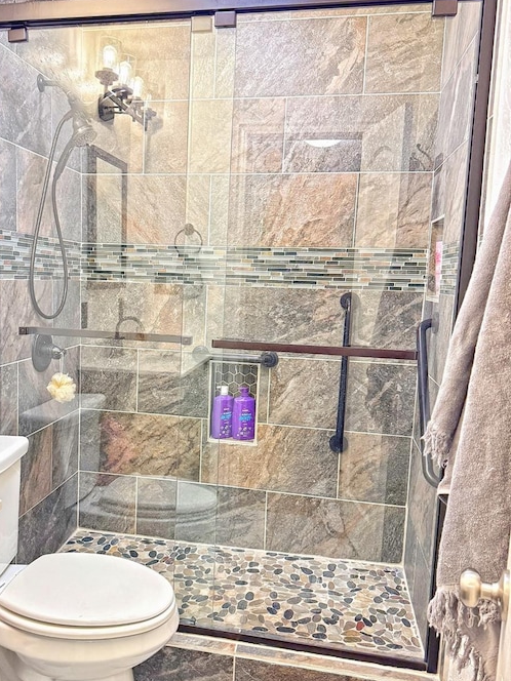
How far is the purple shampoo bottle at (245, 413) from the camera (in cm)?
256.1
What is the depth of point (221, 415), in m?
2.471
